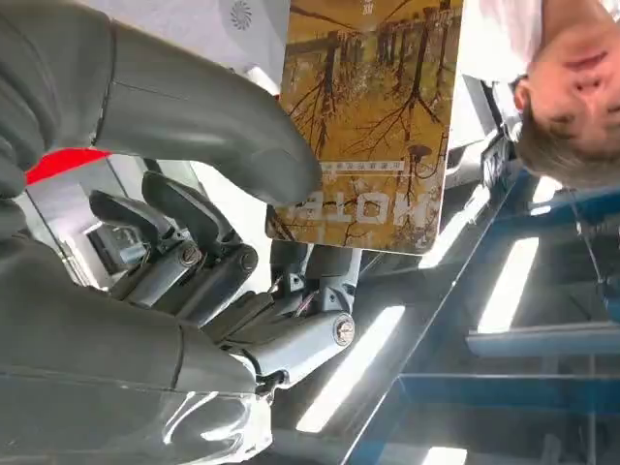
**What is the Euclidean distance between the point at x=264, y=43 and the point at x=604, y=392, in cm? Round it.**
~241 cm

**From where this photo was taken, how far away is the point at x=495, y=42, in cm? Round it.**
Estimated at 59 cm.

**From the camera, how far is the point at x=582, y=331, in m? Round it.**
The depth is 2.34 m.

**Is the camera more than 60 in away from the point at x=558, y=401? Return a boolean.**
True

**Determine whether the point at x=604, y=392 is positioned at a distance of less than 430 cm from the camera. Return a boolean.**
True

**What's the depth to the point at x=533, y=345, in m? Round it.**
Somewhere near 2.54 m.

